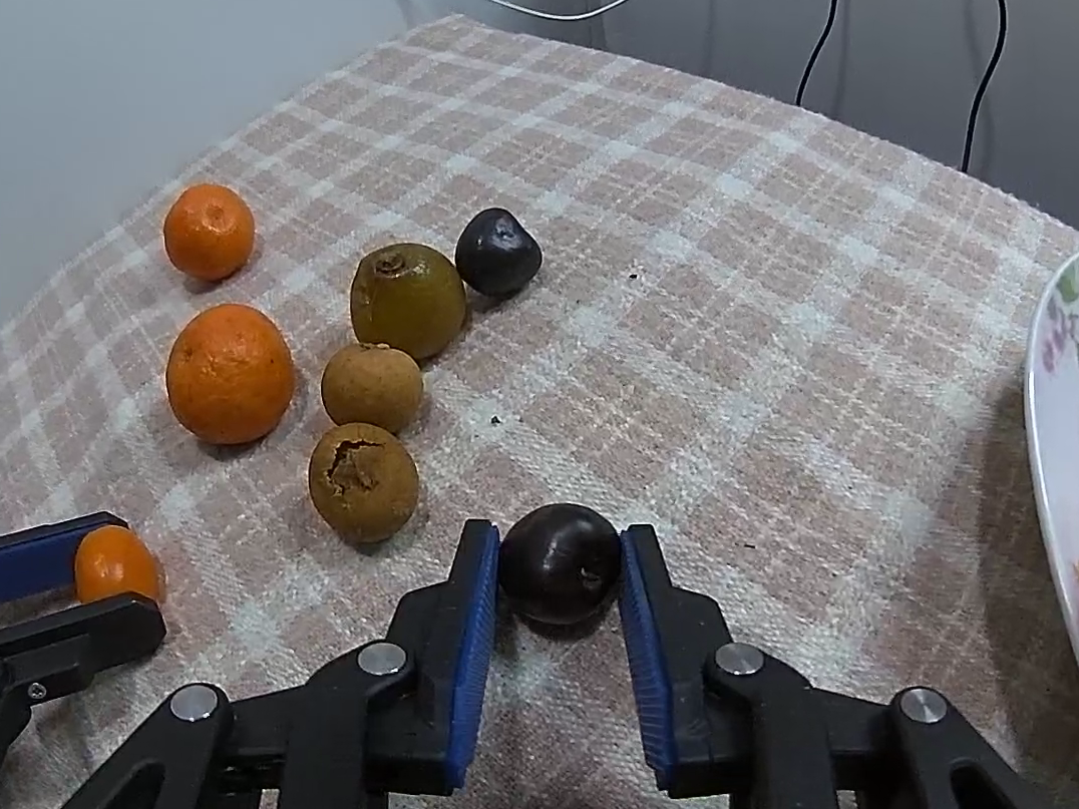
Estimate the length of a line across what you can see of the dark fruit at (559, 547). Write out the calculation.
Physical span ≈ 2.4 cm
Endpoints: (559, 503), (559, 626)
Span in pixels = 626 - 503 = 123 px
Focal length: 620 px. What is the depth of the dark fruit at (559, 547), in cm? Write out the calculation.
Depth = focal length * physical span / span in pixels = 620 * 2.4 / 123 = 12.1 cm
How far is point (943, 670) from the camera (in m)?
0.099
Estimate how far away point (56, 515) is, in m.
0.151
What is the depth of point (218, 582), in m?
0.132
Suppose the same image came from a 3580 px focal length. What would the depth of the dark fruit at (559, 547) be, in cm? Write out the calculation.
Depth = focal length * physical span / span in pixels = 3580 * 2.4 / 123 = 69.9 cm
